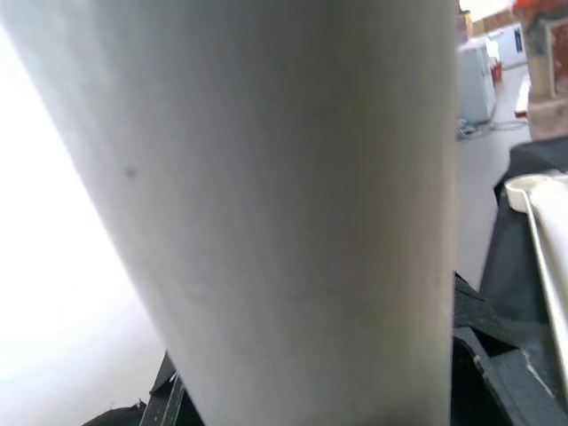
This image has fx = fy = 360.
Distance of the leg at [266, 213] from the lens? 0.048 m.
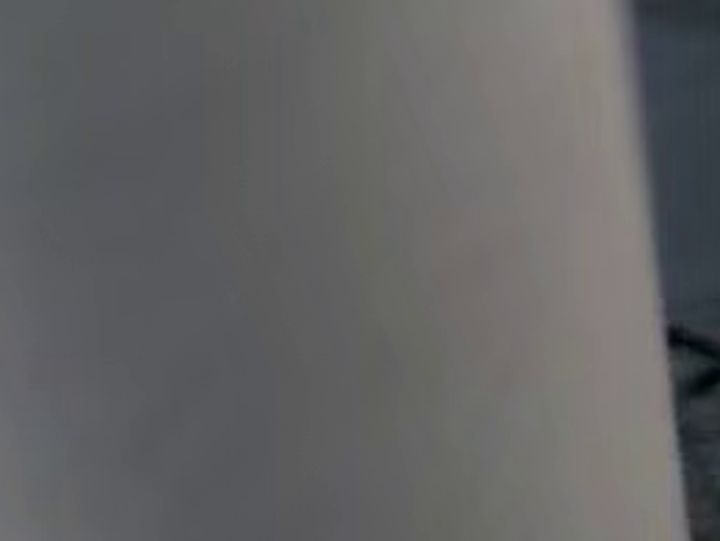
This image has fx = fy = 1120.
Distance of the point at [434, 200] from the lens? 0.051 m.
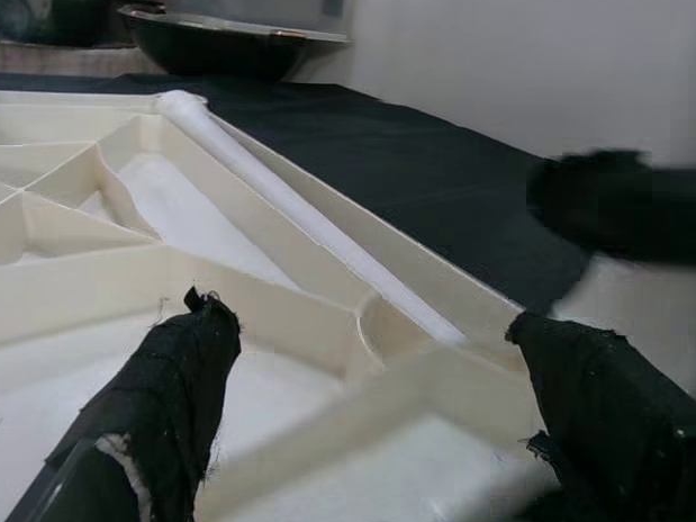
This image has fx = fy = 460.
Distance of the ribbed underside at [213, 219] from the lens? 0.311 m.
